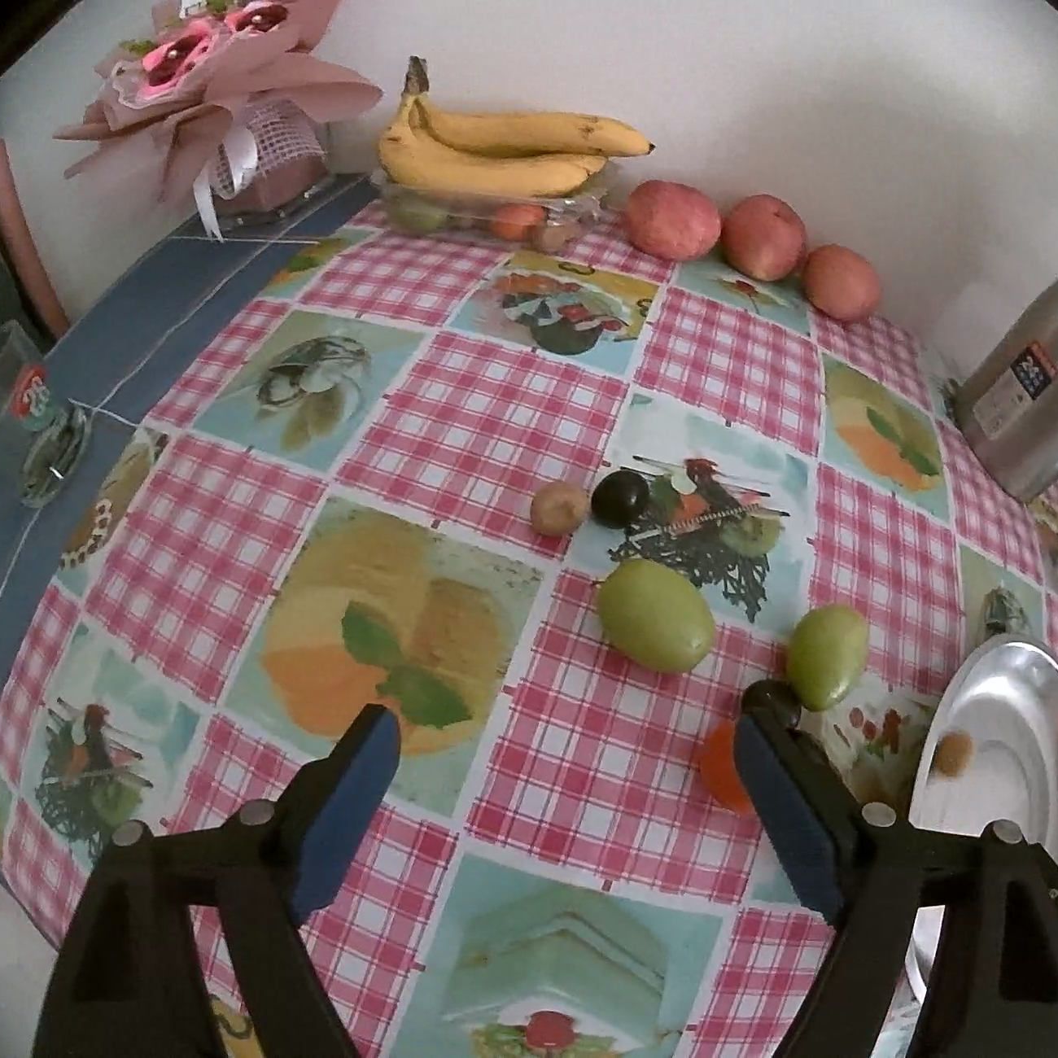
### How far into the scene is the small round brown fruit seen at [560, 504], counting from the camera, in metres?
It's about 0.219 m away.

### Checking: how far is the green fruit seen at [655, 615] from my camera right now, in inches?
It's 7.5 in away.

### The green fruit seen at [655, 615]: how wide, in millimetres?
51 mm wide.

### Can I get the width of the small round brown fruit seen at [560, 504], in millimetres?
26 mm or so.

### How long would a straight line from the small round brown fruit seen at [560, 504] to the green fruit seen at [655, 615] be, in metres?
I get 0.066 m.

